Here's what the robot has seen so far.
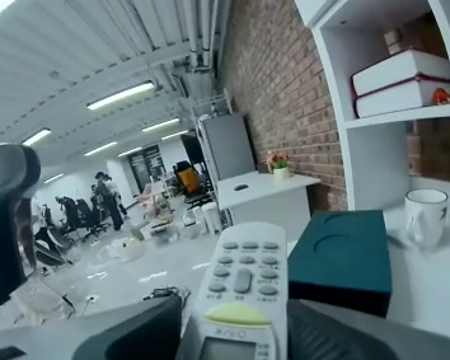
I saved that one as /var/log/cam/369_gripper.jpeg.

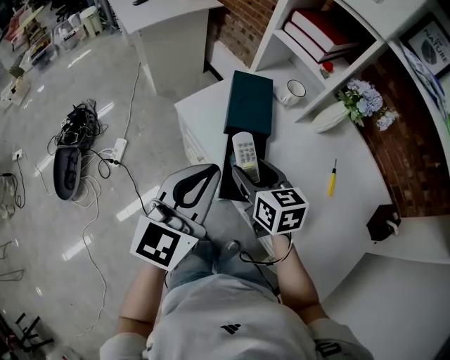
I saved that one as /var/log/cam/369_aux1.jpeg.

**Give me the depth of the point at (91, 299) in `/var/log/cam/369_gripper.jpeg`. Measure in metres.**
Approx. 1.59 metres

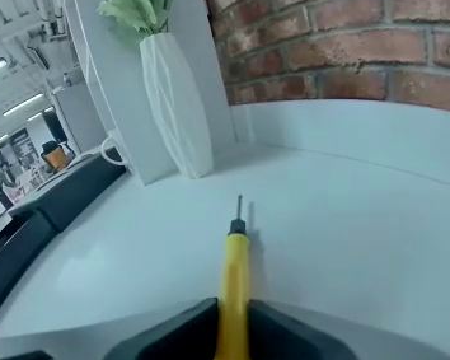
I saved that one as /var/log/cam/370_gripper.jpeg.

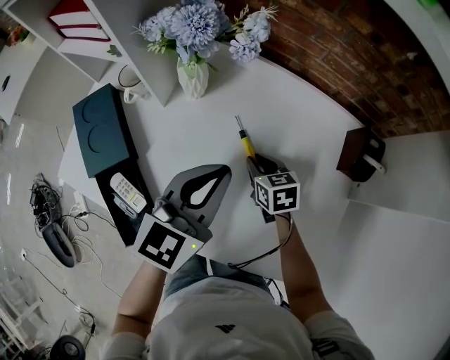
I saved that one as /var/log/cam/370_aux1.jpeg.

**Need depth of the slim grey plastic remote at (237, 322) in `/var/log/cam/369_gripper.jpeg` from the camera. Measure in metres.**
Approx. 0.08 metres

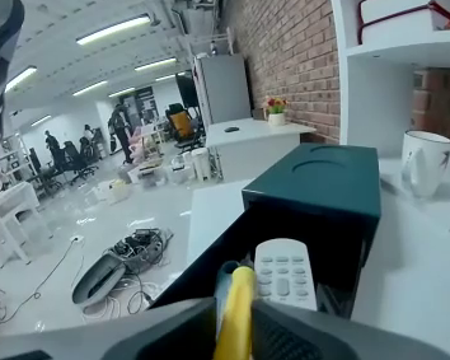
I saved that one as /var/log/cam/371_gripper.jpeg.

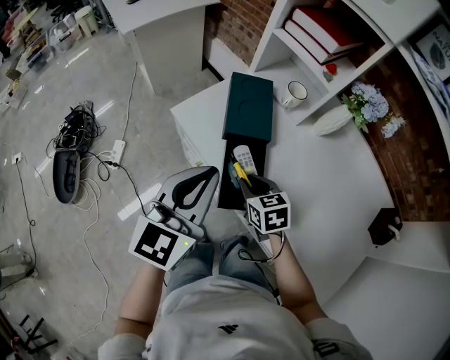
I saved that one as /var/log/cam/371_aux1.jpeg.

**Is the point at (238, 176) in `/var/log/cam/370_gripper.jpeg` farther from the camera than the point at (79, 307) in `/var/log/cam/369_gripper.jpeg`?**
Nope

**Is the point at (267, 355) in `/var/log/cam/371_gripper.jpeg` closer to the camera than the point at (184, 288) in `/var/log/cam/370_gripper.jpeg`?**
Yep

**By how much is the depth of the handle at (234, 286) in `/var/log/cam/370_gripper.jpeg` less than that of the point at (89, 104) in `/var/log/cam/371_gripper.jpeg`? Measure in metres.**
3.49 metres

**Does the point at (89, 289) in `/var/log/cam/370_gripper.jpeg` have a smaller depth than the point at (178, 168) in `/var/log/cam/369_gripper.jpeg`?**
Yep

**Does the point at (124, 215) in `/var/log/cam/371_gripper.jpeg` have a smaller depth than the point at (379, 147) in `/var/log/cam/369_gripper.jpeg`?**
Nope

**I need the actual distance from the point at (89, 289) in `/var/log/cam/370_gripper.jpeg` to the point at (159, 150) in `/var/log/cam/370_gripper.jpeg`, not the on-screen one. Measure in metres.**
Approx. 0.25 metres

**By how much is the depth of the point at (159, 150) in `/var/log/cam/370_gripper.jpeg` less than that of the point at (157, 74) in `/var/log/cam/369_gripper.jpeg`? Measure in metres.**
2.77 metres

